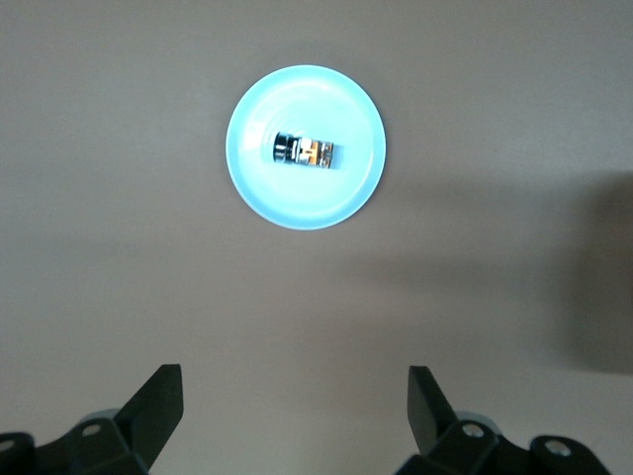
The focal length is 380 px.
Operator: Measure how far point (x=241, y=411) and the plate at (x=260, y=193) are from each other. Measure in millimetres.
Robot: 310 mm
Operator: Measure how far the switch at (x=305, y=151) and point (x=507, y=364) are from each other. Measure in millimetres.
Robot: 379 mm
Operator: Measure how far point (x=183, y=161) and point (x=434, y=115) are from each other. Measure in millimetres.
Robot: 307 mm
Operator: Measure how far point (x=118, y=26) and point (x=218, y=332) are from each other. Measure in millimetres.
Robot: 393 mm
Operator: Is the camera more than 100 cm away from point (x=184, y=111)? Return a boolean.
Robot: False
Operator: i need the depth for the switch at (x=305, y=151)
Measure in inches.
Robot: 16.8 in
